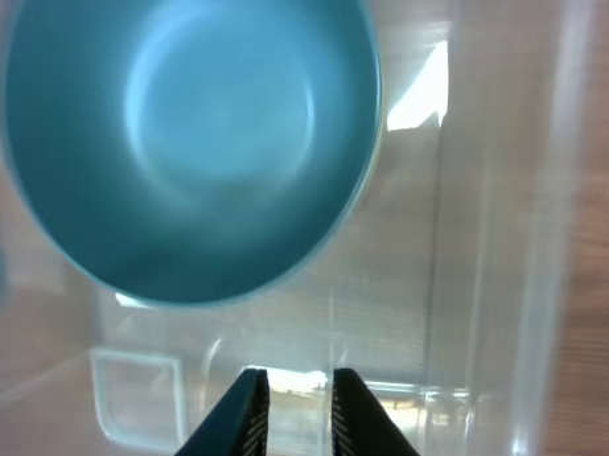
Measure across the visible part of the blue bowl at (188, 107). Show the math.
Actual size ≈ 16.9 cm
Edge pixels: (7, 152), (373, 152)
Size in pixels = 373 - 7 = 366 px
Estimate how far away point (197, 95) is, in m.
0.24
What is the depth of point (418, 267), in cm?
25.9
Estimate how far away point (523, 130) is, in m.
0.23
